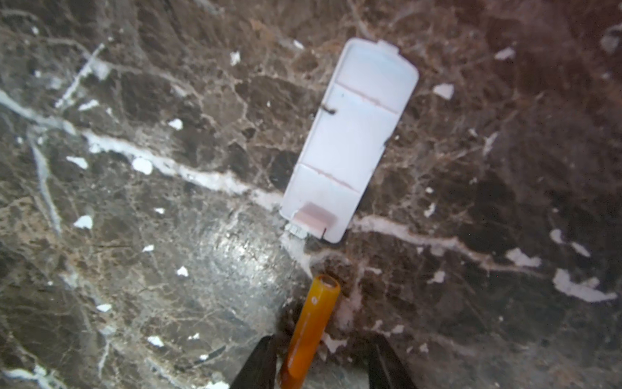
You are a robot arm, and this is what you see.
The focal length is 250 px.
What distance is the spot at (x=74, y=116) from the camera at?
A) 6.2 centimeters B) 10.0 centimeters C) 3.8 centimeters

B

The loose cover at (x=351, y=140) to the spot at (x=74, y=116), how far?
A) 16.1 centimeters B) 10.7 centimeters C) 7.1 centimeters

B

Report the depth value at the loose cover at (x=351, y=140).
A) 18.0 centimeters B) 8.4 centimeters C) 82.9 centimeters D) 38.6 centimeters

B

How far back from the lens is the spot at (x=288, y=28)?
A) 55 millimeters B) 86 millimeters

B

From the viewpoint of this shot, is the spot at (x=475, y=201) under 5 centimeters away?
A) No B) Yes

A

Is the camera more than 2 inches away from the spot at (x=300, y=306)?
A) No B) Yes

B

